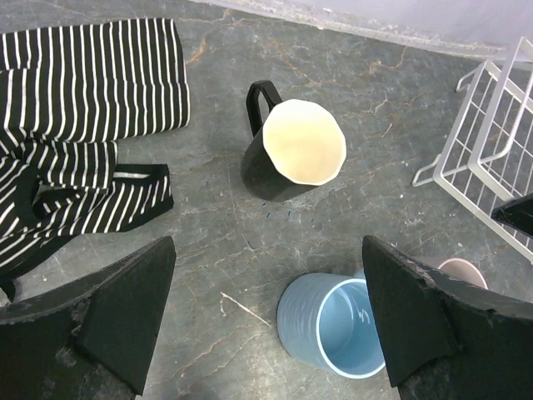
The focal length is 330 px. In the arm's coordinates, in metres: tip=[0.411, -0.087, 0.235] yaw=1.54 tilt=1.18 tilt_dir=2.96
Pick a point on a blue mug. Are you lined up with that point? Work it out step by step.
Blue mug: pixel (326, 325)
Going straight down, the gripper lands at: (200, 270)
Gap right in the image ≈ 0.144 m
Gap up in the image ≈ -0.060 m
Image right, in the arm's axes = (cos(yaw), sin(yaw)) = (cos(1.54), sin(1.54)) = (0.031, 1.000)
Image up, in the arm's axes = (-sin(yaw), cos(yaw)) = (-1.000, 0.031)
Move = gap right × image right + gap up × image up = 0.144 × (0.031, 1.000) + (-0.060) × (-1.000, 0.031) = (0.064, 0.142) m
New position = tip + move = (0.411, -0.087) + (0.064, 0.142) = (0.475, 0.055) m
Length of the move = √(0.064² + 0.142²) = 0.156 m
Lined up (within 0.02 m)? 0.156 ≥ 0.02, so no
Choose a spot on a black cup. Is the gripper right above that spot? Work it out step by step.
Black cup: pixel (265, 182)
Going straight down, the gripper lands at: (200, 270)
Gap right in the image ≈ 0.049 m
Gap up in the image ≈ 0.081 m
Image right, in the arm's axes = (cos(yaw), sin(yaw)) = (cos(1.54), sin(1.54)) = (0.031, 1.000)
Image up, in the arm's axes = (-sin(yaw), cos(yaw)) = (-1.000, 0.031)
Move = gap right × image right + gap up × image up = 0.049 × (0.031, 1.000) + 0.081 × (-1.000, 0.031) = (-0.079, 0.052) m
New position = tip + move = (0.411, -0.087) + (-0.079, 0.052) = (0.332, -0.035) m
Length of the move = √((-0.079)² + 0.052²) = 0.095 m
Lined up (within 0.02 m)? 0.095 ≥ 0.02, so no
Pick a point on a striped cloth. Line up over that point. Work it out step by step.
Striped cloth: pixel (84, 87)
Going straight down, the gripper lands at: (200, 270)
Gap right in the image ≈ -0.127 m
Gap up in the image ≈ 0.171 m
Image right, in the arm's axes = (cos(yaw), sin(yaw)) = (cos(1.54), sin(1.54)) = (0.031, 1.000)
Image up, in the arm's axes = (-sin(yaw), cos(yaw)) = (-1.000, 0.031)
Move = gap right × image right + gap up × image up = -0.127 × (0.031, 1.000) + 0.171 × (-1.000, 0.031) = (-0.175, -0.122) m
New position = tip + move = (0.411, -0.087) + (-0.175, -0.122) = (0.236, -0.209) m
Length of the move = √((-0.175)² + (-0.122)²) = 0.213 m
Already lined up (within 0.02 m)? 0.213 ≥ 0.02, so no
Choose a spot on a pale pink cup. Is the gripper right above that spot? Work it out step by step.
Pale pink cup: pixel (460, 268)
Going straight down, the gripper lands at: (200, 270)
Gap right in the image ≈ 0.289 m
Gap up in the image ≈ 0.002 m
Image right, in the arm's axes = (cos(yaw), sin(yaw)) = (cos(1.54), sin(1.54)) = (0.031, 1.000)
Image up, in the arm's axes = (-sin(yaw), cos(yaw)) = (-1.000, 0.031)
Move = gap right × image right + gap up × image up = 0.289 × (0.031, 1.000) + 0.002 × (-1.000, 0.031) = (0.007, 0.289) m
New position = tip + move = (0.411, -0.087) + (0.007, 0.289) = (0.418, 0.202) m
Length of the move = √(0.007² + 0.289²) = 0.289 m
Lined up (within 0.02 m)? 0.289 ≥ 0.02, so no
